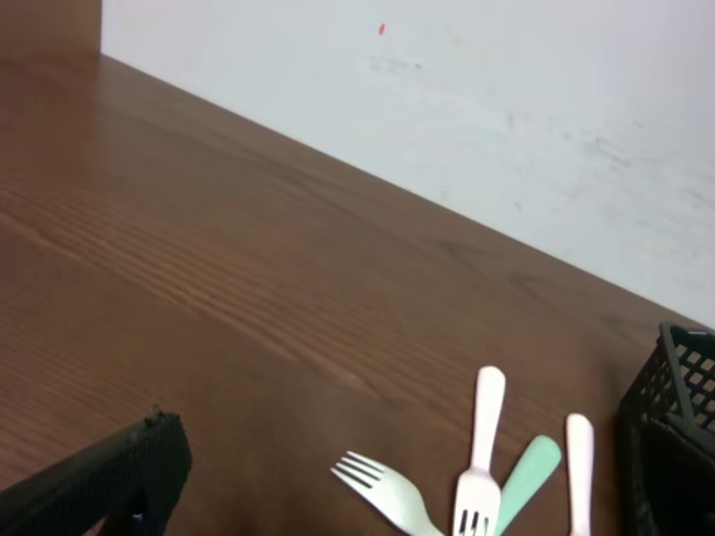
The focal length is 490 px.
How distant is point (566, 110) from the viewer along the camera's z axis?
0.504 m

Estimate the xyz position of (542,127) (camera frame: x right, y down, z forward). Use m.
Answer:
(0.208, -0.158, 0.521)

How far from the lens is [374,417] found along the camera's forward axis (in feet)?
1.047

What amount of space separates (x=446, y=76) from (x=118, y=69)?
0.424 m

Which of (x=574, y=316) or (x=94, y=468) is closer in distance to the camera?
(x=94, y=468)

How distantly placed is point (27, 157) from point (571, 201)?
544 mm

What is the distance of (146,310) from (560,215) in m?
0.456

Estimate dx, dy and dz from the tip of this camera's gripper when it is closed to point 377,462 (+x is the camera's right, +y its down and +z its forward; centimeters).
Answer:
(0.3, 8.4, 19.8)

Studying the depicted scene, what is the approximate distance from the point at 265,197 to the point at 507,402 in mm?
308

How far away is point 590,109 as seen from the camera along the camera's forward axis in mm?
494

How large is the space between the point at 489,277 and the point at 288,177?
0.820 feet

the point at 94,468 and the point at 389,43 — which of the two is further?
the point at 389,43

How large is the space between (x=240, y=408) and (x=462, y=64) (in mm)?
424

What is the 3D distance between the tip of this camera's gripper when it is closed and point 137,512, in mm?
49

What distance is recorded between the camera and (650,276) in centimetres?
56.0

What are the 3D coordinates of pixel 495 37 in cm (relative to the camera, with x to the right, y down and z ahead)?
(14.6, -24.3, 49.6)

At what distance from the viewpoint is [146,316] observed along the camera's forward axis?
334mm

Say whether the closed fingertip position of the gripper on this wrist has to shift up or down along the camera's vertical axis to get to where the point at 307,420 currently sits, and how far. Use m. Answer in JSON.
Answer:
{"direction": "down", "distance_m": 0.060}

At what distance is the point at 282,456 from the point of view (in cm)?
27.8

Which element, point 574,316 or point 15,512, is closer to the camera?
point 15,512

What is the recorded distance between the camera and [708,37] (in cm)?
42.6

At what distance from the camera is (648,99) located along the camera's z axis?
0.468 meters

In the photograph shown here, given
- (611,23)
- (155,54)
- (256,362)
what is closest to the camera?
(256,362)

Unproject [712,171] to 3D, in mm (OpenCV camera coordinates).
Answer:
(382, -104, 478)

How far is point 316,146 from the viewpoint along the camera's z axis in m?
0.638

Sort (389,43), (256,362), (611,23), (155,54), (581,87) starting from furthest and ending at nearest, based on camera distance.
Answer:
(155,54) → (389,43) → (581,87) → (611,23) → (256,362)

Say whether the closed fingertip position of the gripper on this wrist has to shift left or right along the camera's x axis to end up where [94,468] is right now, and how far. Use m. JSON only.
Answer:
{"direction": "left", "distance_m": 0.048}
